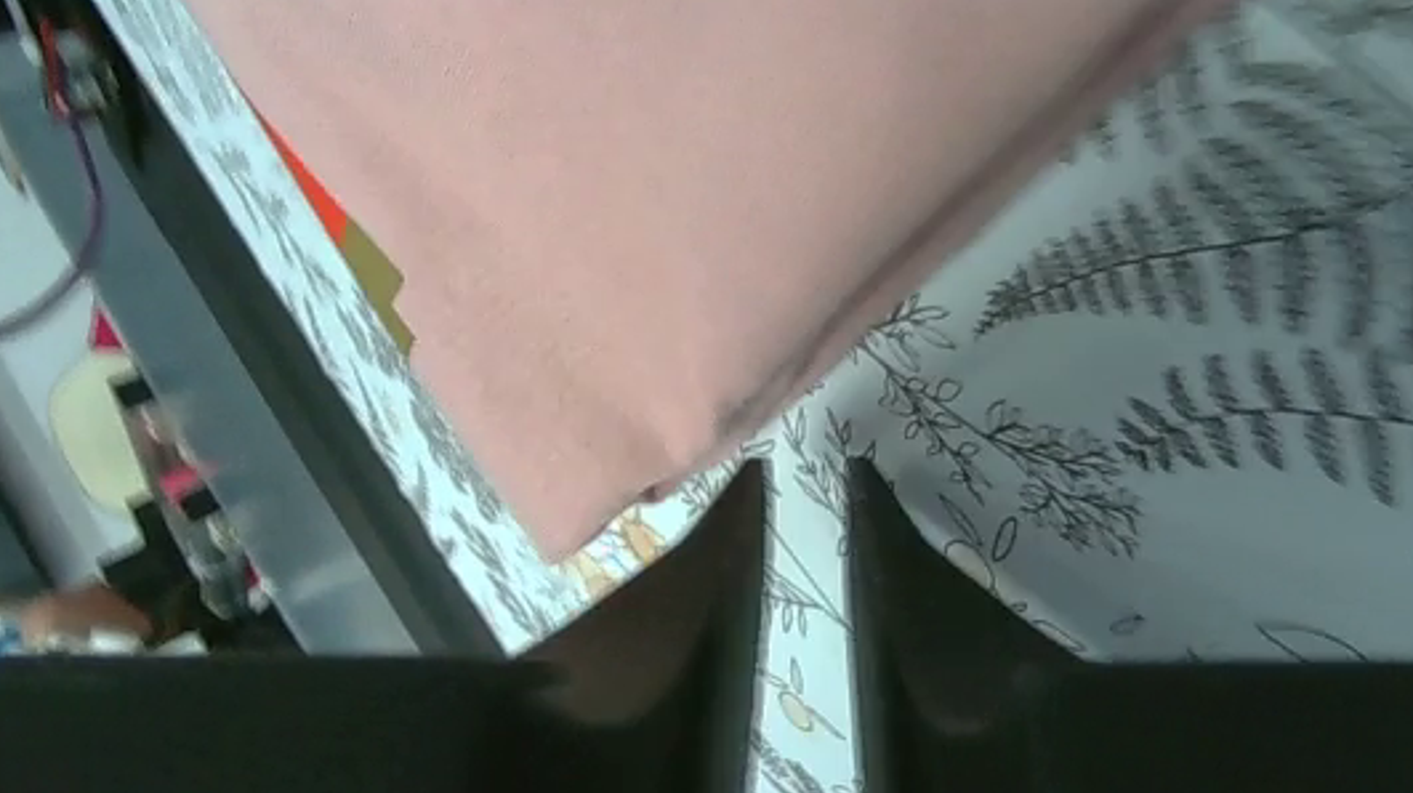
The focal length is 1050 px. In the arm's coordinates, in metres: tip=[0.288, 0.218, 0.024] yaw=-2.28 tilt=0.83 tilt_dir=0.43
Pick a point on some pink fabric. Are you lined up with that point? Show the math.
Pink fabric: pixel (658, 118)
Going straight down, the gripper lands at: (857, 445)
Offset right in the image ≈ -0.011 m
Offset up in the image ≈ 0.054 m
Image right, in the arm's axes = (cos(yaw), sin(yaw)) = (cos(-2.28), sin(-2.28)) = (-0.651, -0.759)
Image up, in the arm's axes = (-sin(yaw), cos(yaw)) = (0.759, -0.651)
Move = offset right · image right + offset up · image up = -0.011 · (-0.651, -0.759) + 0.054 · (0.759, -0.651) = (0.048, -0.027) m
Target = tip + move = (0.288, 0.218) + (0.048, -0.027) = (0.336, 0.191) m
Length of the move = √(0.048² + (-0.027)²) = 0.055 m
Lined up (within 0.02 m)? 0.055 ≥ 0.02, so no
